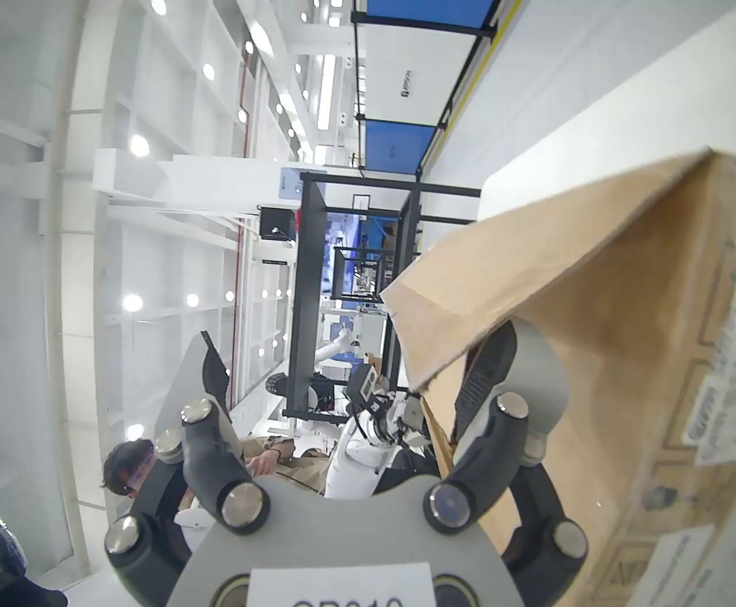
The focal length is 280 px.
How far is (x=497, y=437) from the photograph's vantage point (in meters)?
0.07

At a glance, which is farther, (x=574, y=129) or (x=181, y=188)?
(x=181, y=188)

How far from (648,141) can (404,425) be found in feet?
1.50

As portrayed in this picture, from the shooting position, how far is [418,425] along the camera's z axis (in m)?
0.44

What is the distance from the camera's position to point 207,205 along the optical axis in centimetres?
357.7

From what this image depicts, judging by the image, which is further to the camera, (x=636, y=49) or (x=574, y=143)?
(x=636, y=49)

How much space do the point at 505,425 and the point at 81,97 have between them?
13.717 ft

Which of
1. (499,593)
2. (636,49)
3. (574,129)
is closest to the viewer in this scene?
(499,593)

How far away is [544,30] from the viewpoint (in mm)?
1420

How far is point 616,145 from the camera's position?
288mm

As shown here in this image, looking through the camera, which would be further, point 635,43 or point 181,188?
point 181,188

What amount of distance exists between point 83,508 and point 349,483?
14.183 ft

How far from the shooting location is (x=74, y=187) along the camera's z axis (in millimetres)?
2720

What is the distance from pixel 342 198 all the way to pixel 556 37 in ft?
8.52

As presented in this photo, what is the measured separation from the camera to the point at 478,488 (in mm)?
60

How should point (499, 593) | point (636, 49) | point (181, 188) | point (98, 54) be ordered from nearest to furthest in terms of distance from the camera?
point (499, 593) < point (636, 49) < point (98, 54) < point (181, 188)

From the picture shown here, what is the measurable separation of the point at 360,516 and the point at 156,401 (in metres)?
5.26

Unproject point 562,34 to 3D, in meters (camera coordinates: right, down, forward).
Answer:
(1.024, -1.360, 1.266)

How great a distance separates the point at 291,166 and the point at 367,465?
3.73 m

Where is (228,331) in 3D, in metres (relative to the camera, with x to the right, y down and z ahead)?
(-2.606, 0.624, 5.477)

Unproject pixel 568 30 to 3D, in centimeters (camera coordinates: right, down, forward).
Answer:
(102.4, -133.7, 121.3)

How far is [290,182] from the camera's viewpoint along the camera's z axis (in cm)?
357.2

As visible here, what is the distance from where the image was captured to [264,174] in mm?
3552
